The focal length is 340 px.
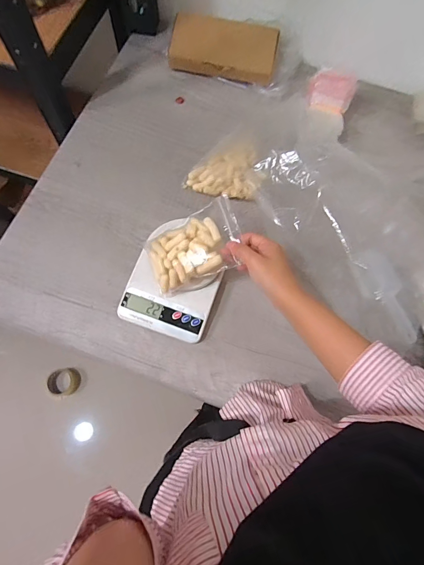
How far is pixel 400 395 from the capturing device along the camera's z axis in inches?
12.41

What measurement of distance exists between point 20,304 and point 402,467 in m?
0.508

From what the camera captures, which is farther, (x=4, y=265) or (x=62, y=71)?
(x=62, y=71)

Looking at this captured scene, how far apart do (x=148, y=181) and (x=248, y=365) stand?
0.351m

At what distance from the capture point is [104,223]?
546 millimetres

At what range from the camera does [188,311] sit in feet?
1.615

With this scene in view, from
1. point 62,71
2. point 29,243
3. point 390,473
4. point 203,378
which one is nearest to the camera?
point 390,473

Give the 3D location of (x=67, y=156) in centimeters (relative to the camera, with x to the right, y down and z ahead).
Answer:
(-25.7, -22.4, 59.6)

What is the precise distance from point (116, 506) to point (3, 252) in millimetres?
435

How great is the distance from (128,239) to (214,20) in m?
0.489

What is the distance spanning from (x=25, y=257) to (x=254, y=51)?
1.850ft

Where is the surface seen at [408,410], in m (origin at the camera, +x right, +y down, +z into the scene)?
(0.179, 0.117, 0.306)

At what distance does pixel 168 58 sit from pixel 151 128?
16.6 cm

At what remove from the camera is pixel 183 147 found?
616 mm

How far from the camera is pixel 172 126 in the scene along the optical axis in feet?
2.055

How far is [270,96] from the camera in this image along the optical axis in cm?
65.3

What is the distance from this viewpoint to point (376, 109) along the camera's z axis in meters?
0.657

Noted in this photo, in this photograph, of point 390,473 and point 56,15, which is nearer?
point 390,473

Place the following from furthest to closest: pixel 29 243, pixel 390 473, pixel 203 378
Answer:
pixel 29 243 → pixel 203 378 → pixel 390 473

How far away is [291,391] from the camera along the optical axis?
0.430 meters

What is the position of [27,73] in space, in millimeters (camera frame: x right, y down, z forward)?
(-300, -341, 547)

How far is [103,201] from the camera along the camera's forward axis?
0.559m

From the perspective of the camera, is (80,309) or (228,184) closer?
(80,309)
